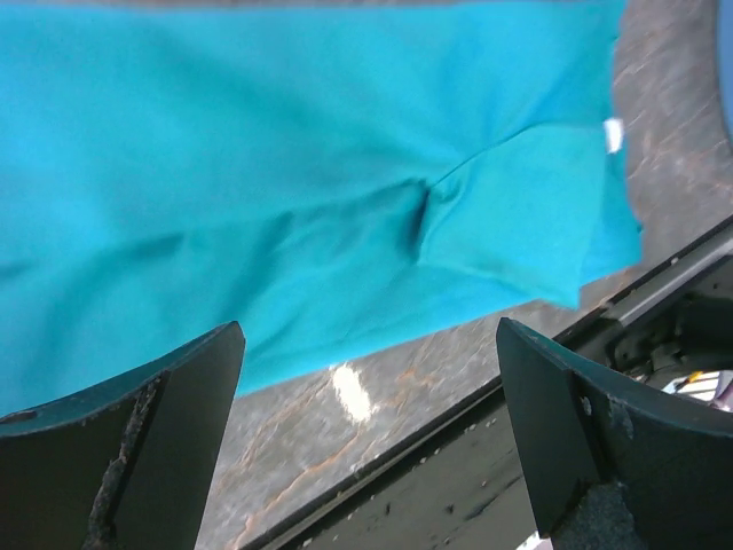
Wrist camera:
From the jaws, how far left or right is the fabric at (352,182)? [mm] 10 mm left
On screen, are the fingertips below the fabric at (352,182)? yes
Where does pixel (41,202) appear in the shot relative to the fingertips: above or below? above
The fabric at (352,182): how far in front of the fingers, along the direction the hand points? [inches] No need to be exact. 5 in
